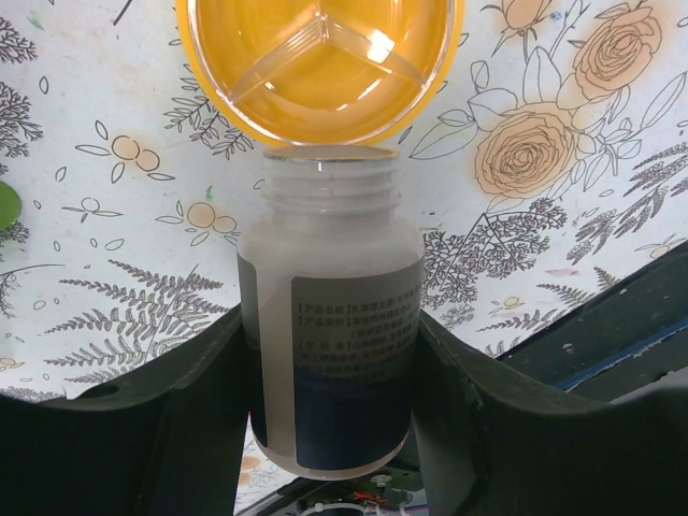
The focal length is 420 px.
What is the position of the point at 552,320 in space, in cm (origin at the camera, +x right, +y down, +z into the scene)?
(12.3, 3.4, 23.9)

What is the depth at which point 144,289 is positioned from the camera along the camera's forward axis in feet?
0.642

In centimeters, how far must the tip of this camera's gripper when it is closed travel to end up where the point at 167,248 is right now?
8.0

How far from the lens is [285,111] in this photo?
0.422ft

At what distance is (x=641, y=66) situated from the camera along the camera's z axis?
139mm

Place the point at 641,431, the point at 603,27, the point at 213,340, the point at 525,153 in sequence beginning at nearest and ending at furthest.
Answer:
the point at 641,431, the point at 213,340, the point at 603,27, the point at 525,153

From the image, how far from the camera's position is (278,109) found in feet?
0.420

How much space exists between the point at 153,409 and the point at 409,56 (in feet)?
0.360

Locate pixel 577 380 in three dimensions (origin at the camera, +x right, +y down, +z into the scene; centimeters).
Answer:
(16.8, 8.2, 28.9)

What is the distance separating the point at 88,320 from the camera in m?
0.208

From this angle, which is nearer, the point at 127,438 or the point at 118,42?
the point at 127,438

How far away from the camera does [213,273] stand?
0.192 meters

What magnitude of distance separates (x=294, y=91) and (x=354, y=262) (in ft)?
0.211

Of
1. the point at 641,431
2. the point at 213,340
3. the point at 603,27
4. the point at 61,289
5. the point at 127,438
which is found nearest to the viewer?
the point at 641,431

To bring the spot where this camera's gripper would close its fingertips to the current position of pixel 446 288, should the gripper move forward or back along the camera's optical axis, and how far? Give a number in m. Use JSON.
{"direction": "forward", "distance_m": 0.062}

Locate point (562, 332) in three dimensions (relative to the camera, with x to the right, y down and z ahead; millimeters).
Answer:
(139, 43, 255)

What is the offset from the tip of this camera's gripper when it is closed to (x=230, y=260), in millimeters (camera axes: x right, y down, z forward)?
(-45, -19, 38)

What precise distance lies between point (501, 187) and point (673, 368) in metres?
0.231

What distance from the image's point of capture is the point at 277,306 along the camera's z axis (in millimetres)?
99

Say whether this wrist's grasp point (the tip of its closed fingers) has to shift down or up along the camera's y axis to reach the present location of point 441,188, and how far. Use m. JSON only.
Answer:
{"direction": "up", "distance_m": 0.047}

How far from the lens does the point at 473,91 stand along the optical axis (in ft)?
0.463

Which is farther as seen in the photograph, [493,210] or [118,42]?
[493,210]

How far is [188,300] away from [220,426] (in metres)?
0.114

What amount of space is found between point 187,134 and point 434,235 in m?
0.108

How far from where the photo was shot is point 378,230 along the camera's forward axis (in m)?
0.099

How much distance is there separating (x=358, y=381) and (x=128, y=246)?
0.124m

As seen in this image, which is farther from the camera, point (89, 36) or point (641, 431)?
point (89, 36)
